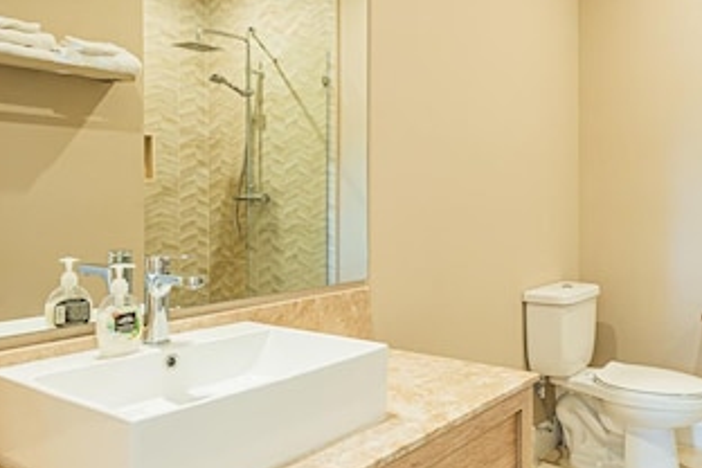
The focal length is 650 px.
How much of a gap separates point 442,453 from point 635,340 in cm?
197

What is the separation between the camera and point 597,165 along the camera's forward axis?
2.89 m

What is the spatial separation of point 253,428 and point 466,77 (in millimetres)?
1553

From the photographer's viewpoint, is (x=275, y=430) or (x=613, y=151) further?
(x=613, y=151)

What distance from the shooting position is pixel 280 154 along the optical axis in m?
1.68

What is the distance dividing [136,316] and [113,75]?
1.55 ft

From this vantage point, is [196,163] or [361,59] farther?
[361,59]

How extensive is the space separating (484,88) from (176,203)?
1.25m

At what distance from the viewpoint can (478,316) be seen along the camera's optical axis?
7.43 ft

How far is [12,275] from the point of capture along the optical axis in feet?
4.03

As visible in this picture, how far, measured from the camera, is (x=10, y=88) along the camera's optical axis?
1217 mm

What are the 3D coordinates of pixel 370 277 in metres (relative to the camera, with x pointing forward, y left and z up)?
(1.81, -0.07, -0.12)

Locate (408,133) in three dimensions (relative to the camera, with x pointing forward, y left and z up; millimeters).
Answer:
(1937, -183, 304)

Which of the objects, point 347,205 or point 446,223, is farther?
point 446,223

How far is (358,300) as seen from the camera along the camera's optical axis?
176cm

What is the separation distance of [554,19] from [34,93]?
2.17 metres

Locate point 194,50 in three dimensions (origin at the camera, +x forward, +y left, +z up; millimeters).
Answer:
(1490, 329, 406)

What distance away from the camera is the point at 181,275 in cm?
138

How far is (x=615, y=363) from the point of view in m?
2.70

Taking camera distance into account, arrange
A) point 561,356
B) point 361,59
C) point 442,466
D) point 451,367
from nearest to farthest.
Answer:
point 442,466
point 451,367
point 361,59
point 561,356

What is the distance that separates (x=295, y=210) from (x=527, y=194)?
1212mm

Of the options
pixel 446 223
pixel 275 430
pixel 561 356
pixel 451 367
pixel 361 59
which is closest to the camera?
pixel 275 430

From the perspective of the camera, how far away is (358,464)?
3.29ft
